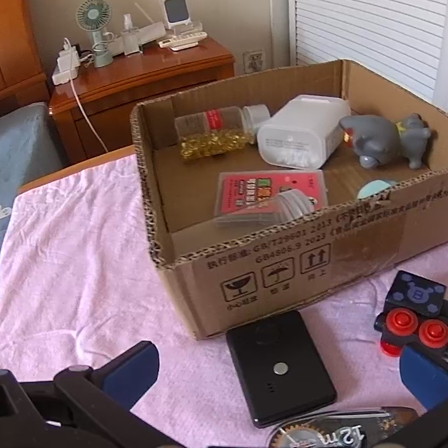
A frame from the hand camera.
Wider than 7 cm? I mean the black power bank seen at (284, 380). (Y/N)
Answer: N
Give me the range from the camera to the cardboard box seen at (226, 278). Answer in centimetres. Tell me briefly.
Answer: 20.3 cm from the camera.
